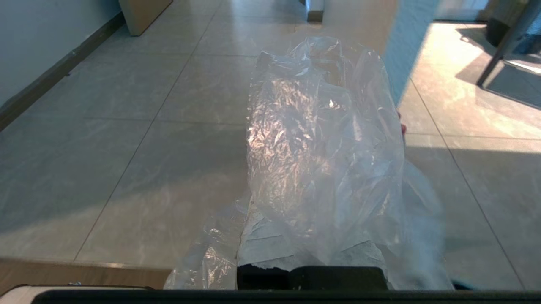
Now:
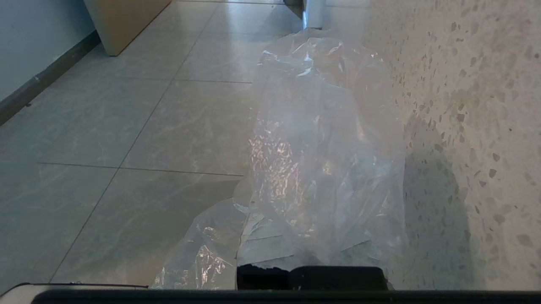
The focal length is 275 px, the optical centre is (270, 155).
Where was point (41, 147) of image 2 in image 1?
[85, 106]
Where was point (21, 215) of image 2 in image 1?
[78, 154]
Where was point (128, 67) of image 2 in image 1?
[150, 45]
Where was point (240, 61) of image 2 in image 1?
[250, 39]
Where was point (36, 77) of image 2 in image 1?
[73, 51]
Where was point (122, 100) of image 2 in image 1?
[149, 71]
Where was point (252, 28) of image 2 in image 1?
[259, 12]
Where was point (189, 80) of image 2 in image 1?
[206, 54]
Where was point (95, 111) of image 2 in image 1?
[126, 79]
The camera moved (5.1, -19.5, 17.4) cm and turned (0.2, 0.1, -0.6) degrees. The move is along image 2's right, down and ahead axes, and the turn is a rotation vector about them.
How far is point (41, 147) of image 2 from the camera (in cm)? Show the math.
In image 1: (85, 106)
Lens distortion: small
Without the rotation = (85, 106) rotated by (-0.2, -0.1, 0.6) degrees = (85, 105)
Shift in x = 85 - 41 = 44 px
Pixels from centre = 85 - 270 = -185 px
Depth = (focal length * move right - pixels from centre * move ahead) / shift = (275 * 5.1 - (-185) * 17.4) / 44 = (1402.5 - (-3219)) / 44 = 4621.5 / 44 = 105.0 cm
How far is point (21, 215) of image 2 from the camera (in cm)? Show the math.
In image 1: (78, 154)
Lens distortion: small
Without the rotation = (78, 154) rotated by (-0.2, -0.1, 0.6) degrees = (77, 153)
Shift in y = 153 - 215 = -62 px
Pixels from centre = 153 - 155 = -2 px
Depth = (focal length * move down - pixels from centre * move ahead) / shift = (275 * (-19.5) - (-2) * 17.4) / (-62) = (-5362.5 - (-34.8)) / (-62) = -5327.7 / (-62) = 85.9 cm
